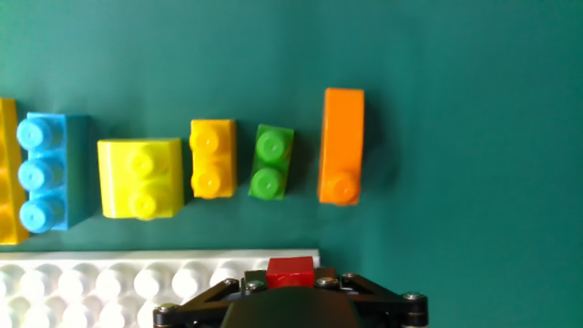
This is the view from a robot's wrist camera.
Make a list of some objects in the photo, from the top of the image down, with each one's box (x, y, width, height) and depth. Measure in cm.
orange toy block: [318, 88, 46, 118]; 33.5 cm
yellow toy block: [0, 98, 29, 147]; 35.6 cm
blue toy block: [16, 113, 80, 120]; 32.6 cm
yellow toy block: [189, 120, 48, 79]; 31.3 cm
green toy block: [249, 125, 45, 75]; 33.6 cm
yellow toy block: [97, 138, 87, 82]; 32.6 cm
white studded baseplate: [0, 250, 320, 78]; 34.8 cm

